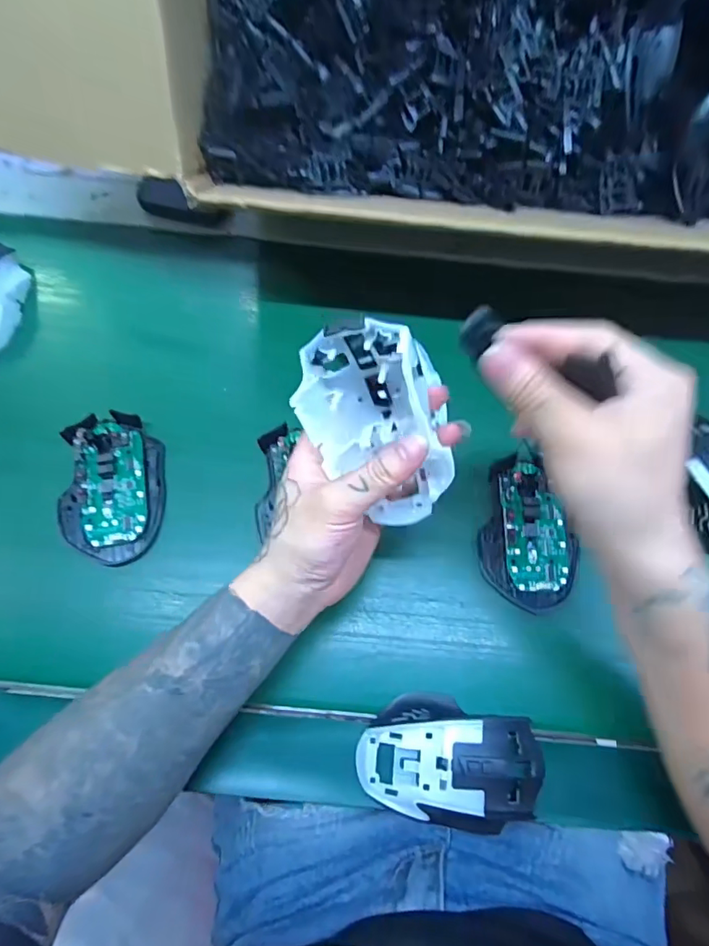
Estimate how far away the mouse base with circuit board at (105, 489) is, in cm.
37.2
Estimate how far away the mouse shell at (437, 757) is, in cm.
31.3
